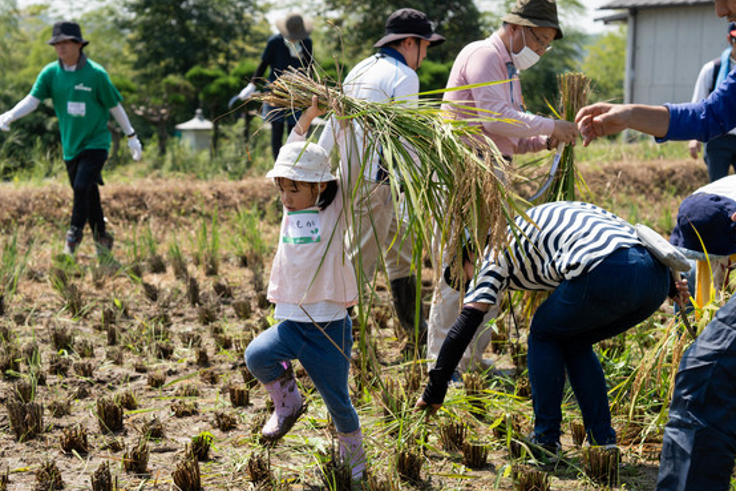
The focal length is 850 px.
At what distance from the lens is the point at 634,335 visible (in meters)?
4.22

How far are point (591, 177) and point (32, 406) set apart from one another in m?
8.73

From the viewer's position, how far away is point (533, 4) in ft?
13.1

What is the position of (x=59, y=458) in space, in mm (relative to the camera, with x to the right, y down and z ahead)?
(-1225, 843, 3282)

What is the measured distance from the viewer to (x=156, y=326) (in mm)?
5048

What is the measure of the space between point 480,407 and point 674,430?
157cm

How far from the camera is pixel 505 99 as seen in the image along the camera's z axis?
158 inches

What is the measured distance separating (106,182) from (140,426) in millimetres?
6995

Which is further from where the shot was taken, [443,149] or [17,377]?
[17,377]

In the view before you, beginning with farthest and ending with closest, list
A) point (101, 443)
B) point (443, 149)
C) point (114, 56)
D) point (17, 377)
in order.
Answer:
point (114, 56) > point (17, 377) > point (101, 443) > point (443, 149)

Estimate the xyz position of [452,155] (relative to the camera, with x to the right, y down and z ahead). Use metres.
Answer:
(0.27, -0.29, 2.78)

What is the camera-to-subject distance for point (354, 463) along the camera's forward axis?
10.1 ft

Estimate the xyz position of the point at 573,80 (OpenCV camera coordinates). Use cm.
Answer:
(93, -75, 394)

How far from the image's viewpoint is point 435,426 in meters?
3.51

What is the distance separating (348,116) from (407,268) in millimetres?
1946

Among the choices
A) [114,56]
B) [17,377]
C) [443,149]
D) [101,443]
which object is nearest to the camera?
[443,149]

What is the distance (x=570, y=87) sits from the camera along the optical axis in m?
3.93

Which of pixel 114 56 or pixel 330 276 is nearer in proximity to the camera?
pixel 330 276

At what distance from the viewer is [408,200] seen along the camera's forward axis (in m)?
2.78

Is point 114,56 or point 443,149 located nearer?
point 443,149

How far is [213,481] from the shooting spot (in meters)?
3.10

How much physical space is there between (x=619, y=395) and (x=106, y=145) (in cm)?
459

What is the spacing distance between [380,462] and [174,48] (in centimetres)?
1814
